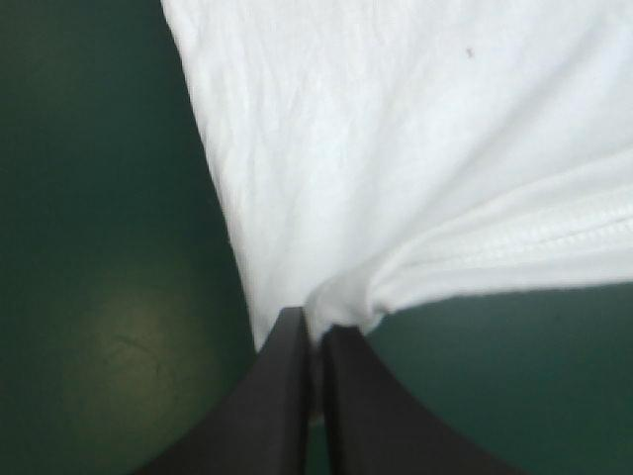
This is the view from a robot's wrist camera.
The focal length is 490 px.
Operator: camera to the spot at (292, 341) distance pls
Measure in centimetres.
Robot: 9.7 centimetres
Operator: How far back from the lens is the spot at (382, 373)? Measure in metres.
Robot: 0.086 metres
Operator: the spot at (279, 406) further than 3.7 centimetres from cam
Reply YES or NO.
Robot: YES
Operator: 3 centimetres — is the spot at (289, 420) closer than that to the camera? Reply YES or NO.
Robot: NO
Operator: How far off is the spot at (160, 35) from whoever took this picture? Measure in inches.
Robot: 9.4 inches
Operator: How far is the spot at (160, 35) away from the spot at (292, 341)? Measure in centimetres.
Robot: 19.4 centimetres
